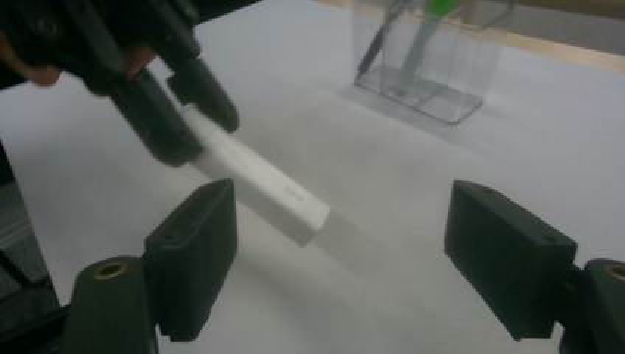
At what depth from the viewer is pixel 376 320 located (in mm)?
176

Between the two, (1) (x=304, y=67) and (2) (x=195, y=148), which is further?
(1) (x=304, y=67)

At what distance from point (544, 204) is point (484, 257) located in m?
0.185

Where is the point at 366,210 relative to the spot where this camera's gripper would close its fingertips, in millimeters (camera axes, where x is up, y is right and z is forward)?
(-17, 30, 120)

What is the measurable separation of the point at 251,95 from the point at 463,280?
283 millimetres

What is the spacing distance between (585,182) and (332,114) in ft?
0.696

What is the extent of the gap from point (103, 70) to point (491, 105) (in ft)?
1.047

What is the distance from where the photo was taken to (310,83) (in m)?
0.371

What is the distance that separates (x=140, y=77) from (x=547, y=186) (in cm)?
26.8

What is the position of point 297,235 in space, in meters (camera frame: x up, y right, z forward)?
(-0.029, -0.007, 0.159)

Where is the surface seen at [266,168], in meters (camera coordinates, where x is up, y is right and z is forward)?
(0.004, -0.023, 0.159)

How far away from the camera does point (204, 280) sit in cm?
7.2

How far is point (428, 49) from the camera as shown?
26.6 cm

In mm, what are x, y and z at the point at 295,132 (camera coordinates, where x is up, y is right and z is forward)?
(43, -16, 307)

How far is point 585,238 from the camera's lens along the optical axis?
0.201m

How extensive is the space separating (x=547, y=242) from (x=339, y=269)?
0.146 meters

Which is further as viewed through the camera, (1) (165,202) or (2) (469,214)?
(1) (165,202)

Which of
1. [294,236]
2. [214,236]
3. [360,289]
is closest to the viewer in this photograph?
[214,236]

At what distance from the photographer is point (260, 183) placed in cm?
15.4

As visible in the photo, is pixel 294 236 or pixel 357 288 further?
pixel 357 288

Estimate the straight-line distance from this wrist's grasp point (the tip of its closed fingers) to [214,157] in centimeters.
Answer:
6.9

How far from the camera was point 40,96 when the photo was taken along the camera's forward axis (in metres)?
0.401

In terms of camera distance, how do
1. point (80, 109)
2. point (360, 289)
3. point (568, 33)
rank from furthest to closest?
point (568, 33)
point (80, 109)
point (360, 289)

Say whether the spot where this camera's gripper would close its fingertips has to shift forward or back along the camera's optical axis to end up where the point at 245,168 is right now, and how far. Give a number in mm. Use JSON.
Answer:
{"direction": "forward", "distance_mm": 41}

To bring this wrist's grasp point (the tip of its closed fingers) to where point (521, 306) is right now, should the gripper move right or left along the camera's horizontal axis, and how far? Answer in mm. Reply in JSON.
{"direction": "right", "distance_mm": 37}

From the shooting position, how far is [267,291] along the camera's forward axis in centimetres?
19.4

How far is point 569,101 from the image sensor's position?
0.306m
